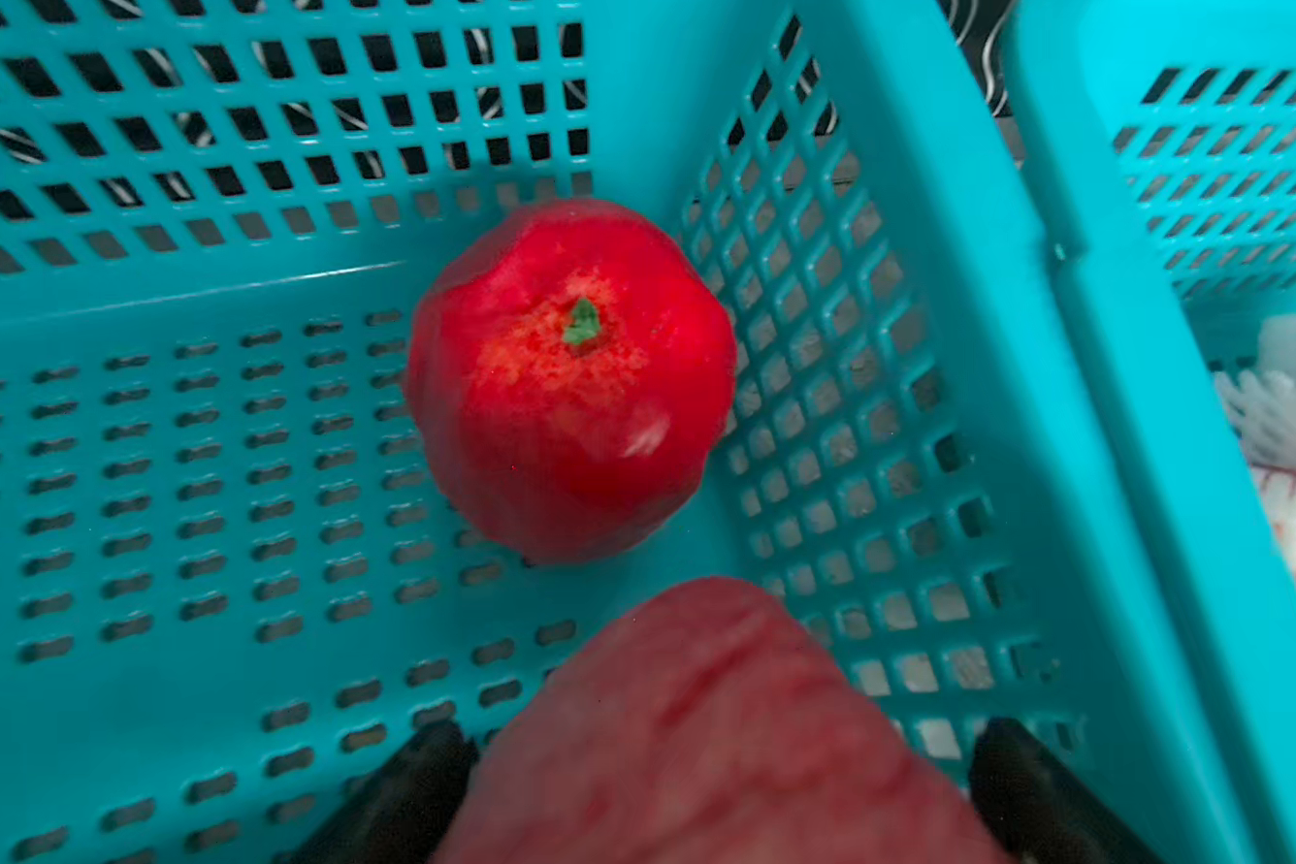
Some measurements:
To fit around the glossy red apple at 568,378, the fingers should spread 6.5 cm.
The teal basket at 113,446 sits 15.7 cm from the camera.
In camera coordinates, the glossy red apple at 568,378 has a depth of 11.7 cm.
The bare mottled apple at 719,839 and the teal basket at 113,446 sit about 17.6 cm from each other.
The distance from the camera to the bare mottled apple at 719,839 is 6.5 cm.
